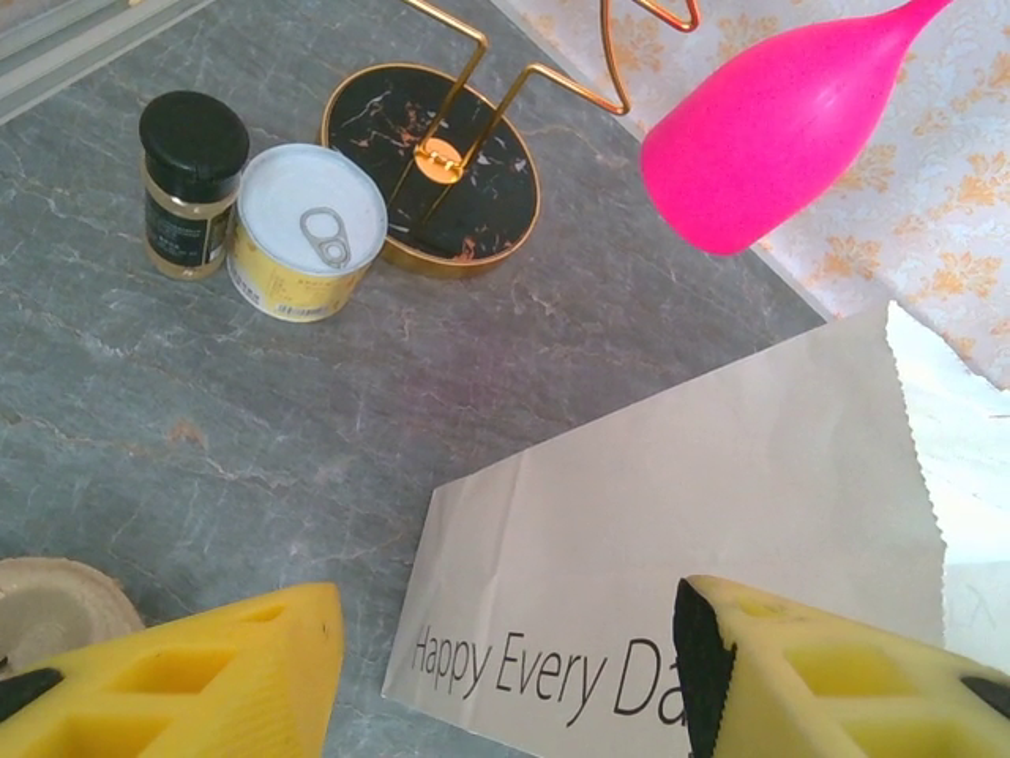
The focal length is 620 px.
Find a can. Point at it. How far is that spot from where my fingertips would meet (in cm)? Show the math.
Where the fingertips would meet: at (505, 610), depth: about 9.4 cm
Can: at (310, 228), depth: about 31.0 cm
Forward = object depth - fingertip depth = 31.0 - 9.4 = 21.6 cm
Right of the fingertips: about -9.5 cm
Down from the fingertips: about -11.1 cm
Distance = sqrt(forward^2 + right^2 + down^2) = sqrt(21.6^2 + (-9.5)^2 + (-11.1)^2) = 26.1 cm
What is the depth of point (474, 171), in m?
0.425
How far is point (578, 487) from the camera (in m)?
0.223
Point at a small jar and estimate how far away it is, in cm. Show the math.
Location: (194, 141)
Edge pixels: (145, 186), (237, 186)
Apparent size = 237 - 145 = 92 px
Physical size: about 3.8 cm
Distance from the camera = focal length * physical size / apparent size = 620 * 3.8 / 92 = 25.6 cm
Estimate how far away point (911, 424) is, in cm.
12.4
